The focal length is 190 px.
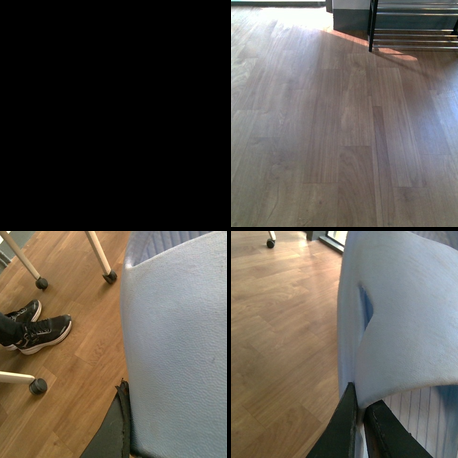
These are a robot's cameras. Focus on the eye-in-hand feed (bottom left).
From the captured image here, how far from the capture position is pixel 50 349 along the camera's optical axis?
30.96 inches

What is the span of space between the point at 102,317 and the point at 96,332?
0.067m

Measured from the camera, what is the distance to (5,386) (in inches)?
32.26

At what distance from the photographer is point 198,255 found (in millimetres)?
61

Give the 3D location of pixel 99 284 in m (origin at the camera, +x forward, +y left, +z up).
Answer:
(0.828, 0.061, 0.263)

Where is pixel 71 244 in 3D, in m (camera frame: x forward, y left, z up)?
(1.113, 0.246, 0.589)

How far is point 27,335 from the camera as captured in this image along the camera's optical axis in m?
0.746

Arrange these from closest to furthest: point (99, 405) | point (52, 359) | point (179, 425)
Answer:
point (179, 425) → point (99, 405) → point (52, 359)

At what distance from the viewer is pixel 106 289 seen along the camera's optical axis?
79.3 cm

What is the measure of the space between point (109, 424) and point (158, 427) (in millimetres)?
17

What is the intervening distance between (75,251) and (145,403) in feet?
3.777

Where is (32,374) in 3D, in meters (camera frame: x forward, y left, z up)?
(0.770, 0.334, -0.125)

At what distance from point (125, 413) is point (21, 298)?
114.7 centimetres

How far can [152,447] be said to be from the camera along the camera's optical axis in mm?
63

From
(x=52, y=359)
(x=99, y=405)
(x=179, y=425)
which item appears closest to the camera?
(x=179, y=425)

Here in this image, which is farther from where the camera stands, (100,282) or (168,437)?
(100,282)

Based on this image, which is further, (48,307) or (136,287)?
(48,307)

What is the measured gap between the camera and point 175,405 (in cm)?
6.2

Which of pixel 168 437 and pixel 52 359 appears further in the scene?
pixel 52 359

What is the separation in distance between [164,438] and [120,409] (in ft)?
0.057

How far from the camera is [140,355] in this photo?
68 millimetres

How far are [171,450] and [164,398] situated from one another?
0.054ft

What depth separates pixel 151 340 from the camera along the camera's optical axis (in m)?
0.065
